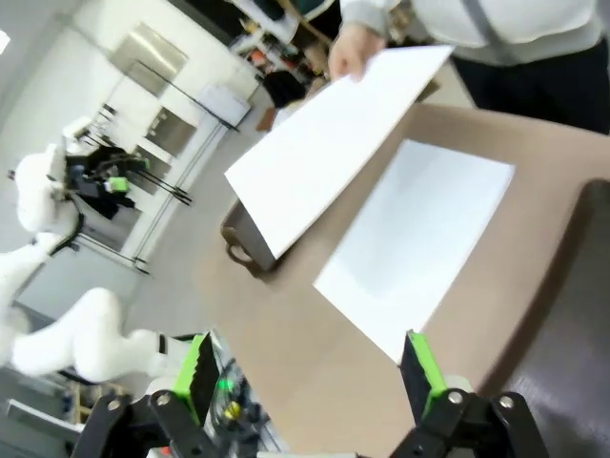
nearer item, the spot at (425,443) vs the spot at (148,52) - The spot at (425,443).
dist the spot at (533,193) to the spot at (146,75) - 13.8 ft.
depth difference (the spot at (110,101) farther than the spot at (533,193)) - 9.8 ft.
the spot at (110,101)–the spot at (148,52) distance - 2.4 ft.
the spot at (589,142) distance from lens - 1.1 ft.
